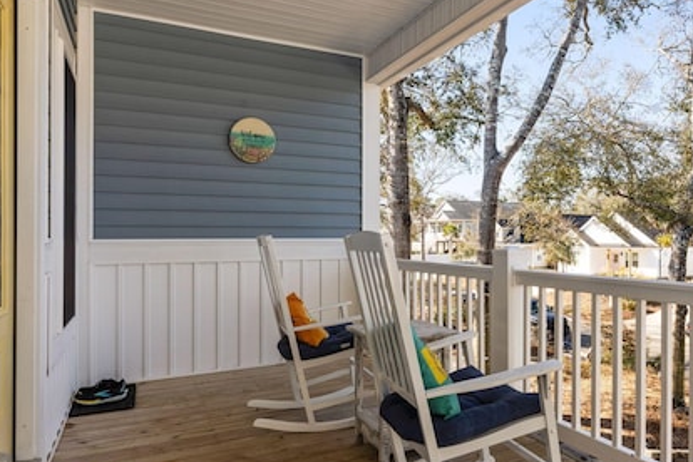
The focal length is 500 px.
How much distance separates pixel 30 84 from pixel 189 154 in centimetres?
175

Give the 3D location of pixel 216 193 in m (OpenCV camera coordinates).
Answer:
(-1.01, -0.29, 4.24)

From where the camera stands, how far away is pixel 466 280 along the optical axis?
3.18 metres

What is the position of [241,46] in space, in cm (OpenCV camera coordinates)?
(-81, -149, 432)

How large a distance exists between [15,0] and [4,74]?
377 millimetres

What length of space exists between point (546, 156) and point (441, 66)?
297 cm

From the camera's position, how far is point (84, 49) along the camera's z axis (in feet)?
12.8

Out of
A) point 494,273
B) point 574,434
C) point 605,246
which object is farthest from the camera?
point 605,246

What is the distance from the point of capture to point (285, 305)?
114 inches

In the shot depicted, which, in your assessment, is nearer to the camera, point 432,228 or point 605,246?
point 605,246

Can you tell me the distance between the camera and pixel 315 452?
249 centimetres

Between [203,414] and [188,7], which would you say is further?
[188,7]

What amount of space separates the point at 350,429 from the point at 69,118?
2633 millimetres

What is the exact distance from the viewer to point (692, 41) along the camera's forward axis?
855 cm

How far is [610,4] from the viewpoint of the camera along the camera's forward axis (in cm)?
815

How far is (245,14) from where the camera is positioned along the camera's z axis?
399 cm

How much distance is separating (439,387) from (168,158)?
10.4 ft

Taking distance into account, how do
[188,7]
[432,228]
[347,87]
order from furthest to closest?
[432,228] → [347,87] → [188,7]

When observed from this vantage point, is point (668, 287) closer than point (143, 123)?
Yes

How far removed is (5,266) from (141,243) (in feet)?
5.80

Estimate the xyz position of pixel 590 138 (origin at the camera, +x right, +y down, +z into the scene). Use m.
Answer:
(4.65, -1.77, 9.15)

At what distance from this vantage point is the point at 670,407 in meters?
1.78

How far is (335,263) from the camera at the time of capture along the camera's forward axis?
4591 millimetres
